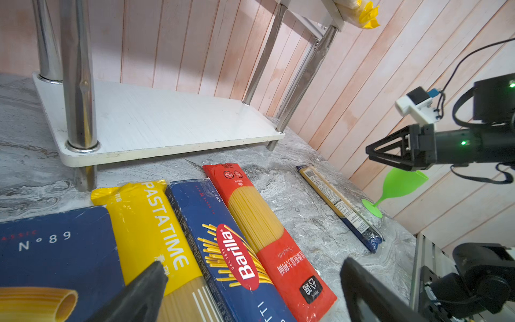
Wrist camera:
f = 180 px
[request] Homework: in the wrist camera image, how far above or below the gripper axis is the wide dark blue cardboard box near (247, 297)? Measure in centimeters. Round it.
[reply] down by 12
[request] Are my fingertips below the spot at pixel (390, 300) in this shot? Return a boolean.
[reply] False
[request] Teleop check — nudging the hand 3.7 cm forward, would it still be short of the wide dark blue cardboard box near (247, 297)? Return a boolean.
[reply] True
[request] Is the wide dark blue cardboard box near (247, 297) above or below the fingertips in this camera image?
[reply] Below
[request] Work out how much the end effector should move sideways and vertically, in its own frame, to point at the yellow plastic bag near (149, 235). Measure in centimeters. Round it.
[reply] left by 11, then down by 7
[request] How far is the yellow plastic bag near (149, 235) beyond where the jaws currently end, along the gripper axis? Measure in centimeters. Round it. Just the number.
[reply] 9
